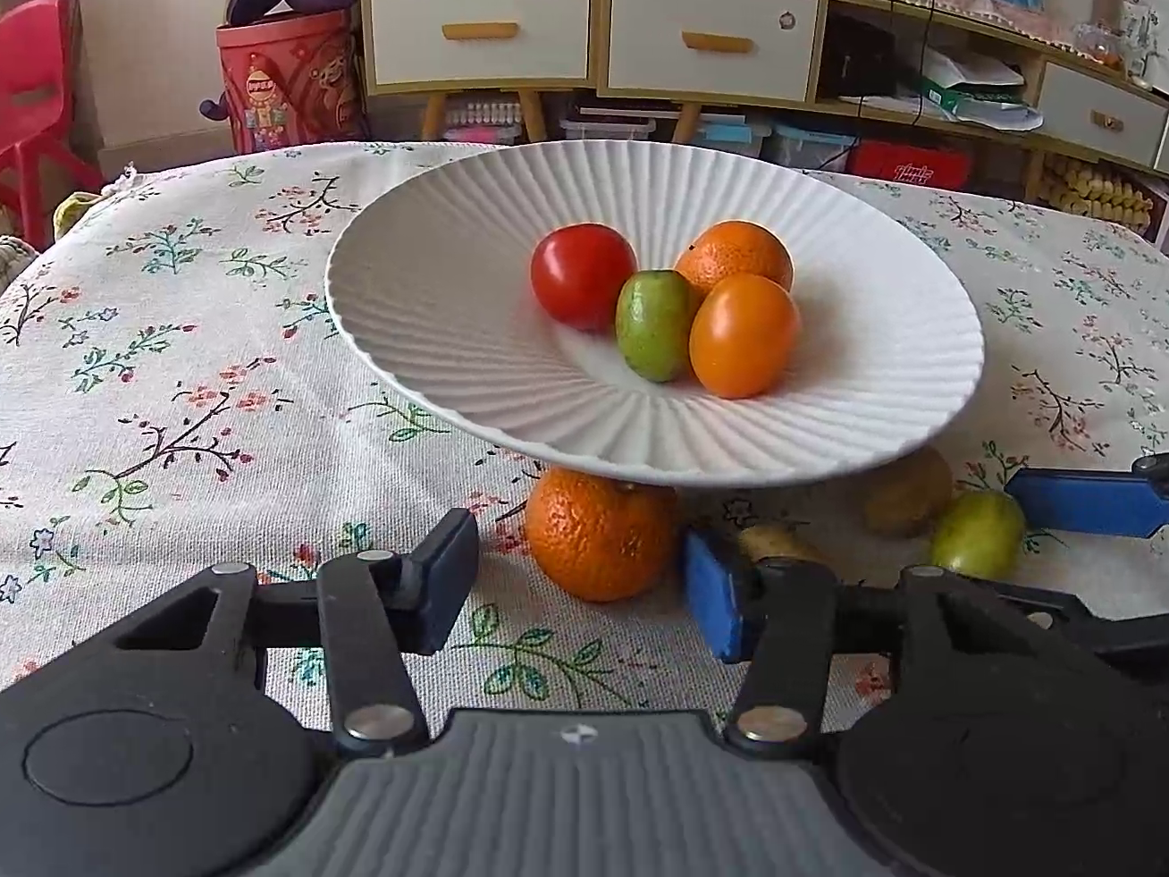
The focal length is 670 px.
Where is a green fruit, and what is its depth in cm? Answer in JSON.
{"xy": [654, 315], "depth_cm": 19.9}
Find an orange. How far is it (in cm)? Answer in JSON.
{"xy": [734, 246], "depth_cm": 21.0}
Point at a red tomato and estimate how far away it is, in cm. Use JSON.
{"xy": [580, 265], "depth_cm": 21.6}
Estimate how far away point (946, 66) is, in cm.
107.8
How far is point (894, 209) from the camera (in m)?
0.37
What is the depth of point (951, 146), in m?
1.20
